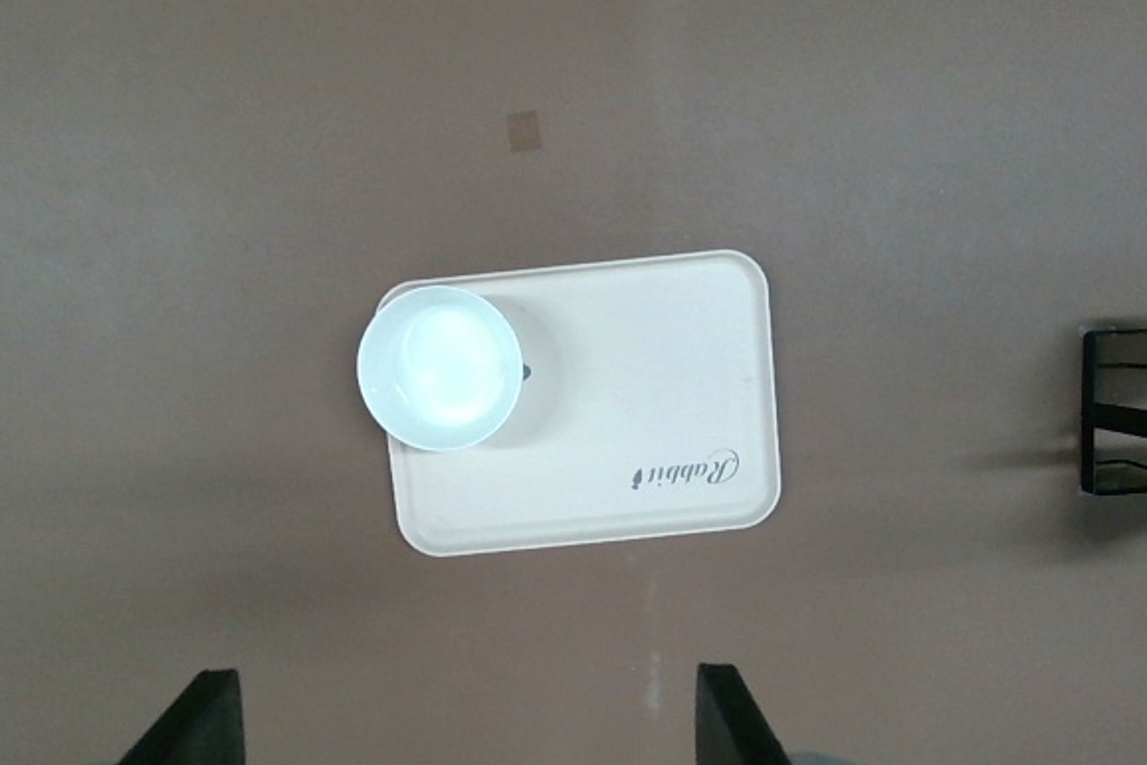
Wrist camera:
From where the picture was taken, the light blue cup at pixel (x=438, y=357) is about 23.1in away.
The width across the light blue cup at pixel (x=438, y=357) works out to 4.7in.
